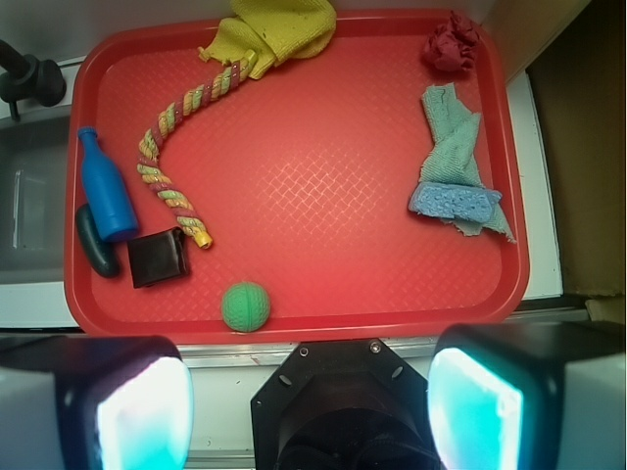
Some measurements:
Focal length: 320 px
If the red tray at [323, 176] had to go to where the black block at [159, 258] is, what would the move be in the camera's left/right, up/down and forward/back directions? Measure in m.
0.152 metres to the left, 0.079 metres down and 0.021 metres back
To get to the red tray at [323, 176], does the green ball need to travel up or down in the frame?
up
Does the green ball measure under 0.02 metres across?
no
